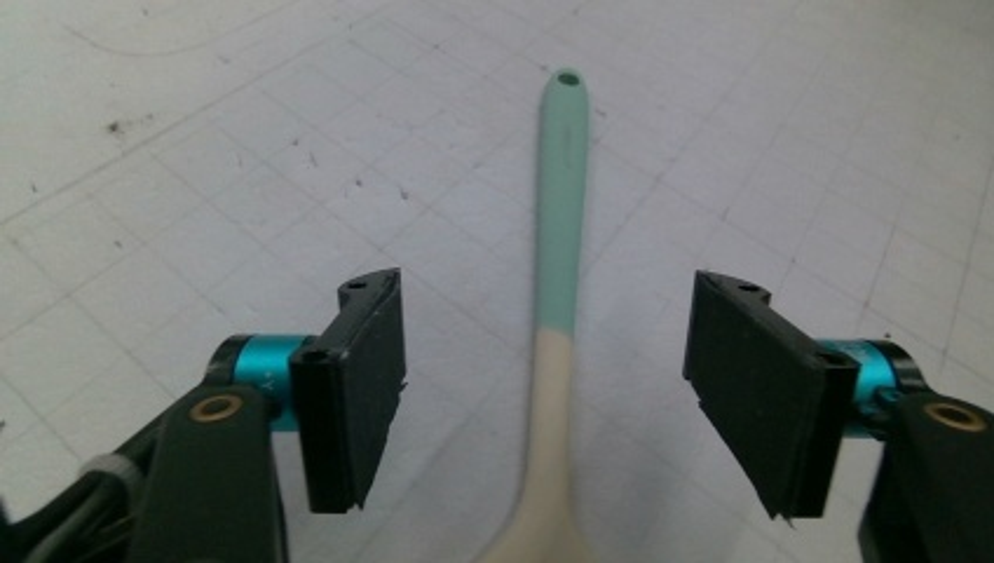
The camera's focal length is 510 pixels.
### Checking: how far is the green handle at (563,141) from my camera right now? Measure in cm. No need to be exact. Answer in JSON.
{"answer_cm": 16}

